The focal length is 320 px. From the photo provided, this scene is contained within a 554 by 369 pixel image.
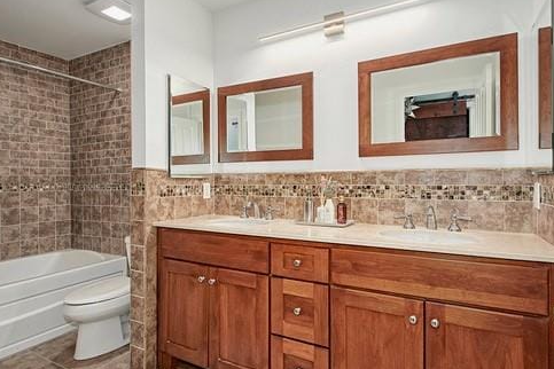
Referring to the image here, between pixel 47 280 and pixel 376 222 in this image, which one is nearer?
pixel 376 222

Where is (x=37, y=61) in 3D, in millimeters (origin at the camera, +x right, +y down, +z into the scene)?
(-2427, -1255, 3251)

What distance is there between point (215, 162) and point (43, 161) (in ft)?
6.64

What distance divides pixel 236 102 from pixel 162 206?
3.18 ft

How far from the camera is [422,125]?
1813 millimetres

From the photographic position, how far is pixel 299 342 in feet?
5.11

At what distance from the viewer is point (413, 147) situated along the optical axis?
1829 mm

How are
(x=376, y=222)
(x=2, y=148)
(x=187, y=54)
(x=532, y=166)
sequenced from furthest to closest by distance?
(x=2, y=148)
(x=187, y=54)
(x=376, y=222)
(x=532, y=166)

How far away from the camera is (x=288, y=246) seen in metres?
1.60

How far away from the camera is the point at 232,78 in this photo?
98.0 inches

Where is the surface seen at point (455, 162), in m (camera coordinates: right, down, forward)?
(0.99, -0.13, 1.73)

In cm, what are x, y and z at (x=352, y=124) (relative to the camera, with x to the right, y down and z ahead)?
(49, -39, 203)

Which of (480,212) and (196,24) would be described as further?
(196,24)

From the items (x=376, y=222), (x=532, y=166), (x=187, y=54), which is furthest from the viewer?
(x=187, y=54)

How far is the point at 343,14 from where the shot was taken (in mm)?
2010

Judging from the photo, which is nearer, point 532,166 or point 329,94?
point 532,166

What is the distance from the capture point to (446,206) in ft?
5.73

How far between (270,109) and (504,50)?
4.71 feet

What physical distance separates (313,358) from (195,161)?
1.53m

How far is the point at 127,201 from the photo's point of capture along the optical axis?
310 centimetres

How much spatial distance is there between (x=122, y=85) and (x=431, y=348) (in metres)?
3.28

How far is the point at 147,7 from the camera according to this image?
2006mm

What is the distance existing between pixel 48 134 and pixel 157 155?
80.1 inches
